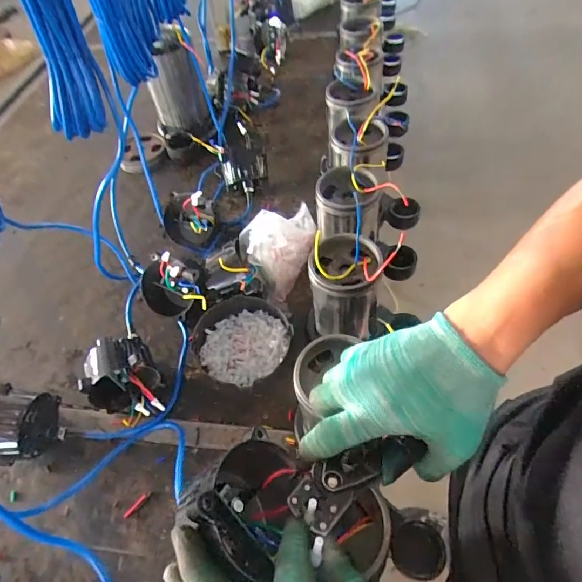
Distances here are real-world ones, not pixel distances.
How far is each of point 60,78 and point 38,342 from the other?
16.69 inches

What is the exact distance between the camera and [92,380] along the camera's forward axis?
20.87 inches

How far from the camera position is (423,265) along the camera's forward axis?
181.0cm

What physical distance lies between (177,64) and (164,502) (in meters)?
0.809

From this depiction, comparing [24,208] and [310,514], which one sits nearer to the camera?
[310,514]

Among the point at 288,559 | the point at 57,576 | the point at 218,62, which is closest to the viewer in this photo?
the point at 288,559

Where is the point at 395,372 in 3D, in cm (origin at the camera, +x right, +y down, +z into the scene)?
(7.8, 6.1, 30.4)

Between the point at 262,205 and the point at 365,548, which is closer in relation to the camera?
the point at 365,548

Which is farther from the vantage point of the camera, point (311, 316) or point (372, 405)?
point (311, 316)

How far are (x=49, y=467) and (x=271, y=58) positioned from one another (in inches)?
41.95

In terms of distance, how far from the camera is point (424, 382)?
29.5 centimetres

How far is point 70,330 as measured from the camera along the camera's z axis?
0.685 m

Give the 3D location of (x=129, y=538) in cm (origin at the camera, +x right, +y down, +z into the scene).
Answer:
(-20.1, 30.7, 50.3)

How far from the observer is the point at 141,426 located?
574mm

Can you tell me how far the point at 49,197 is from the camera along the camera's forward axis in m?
0.924

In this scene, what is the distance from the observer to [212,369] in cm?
60.1

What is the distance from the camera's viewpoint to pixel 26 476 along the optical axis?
0.554 m

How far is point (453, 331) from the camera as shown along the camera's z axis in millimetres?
306

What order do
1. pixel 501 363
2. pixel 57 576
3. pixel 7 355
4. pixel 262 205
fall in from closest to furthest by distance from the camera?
pixel 501 363 < pixel 57 576 < pixel 7 355 < pixel 262 205

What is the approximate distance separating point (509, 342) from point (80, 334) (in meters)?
0.644

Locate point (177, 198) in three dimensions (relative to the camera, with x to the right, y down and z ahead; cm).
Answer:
(-20.3, -16.5, 72.3)

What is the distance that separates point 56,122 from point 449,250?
5.525ft

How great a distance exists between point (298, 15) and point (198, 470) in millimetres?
1394
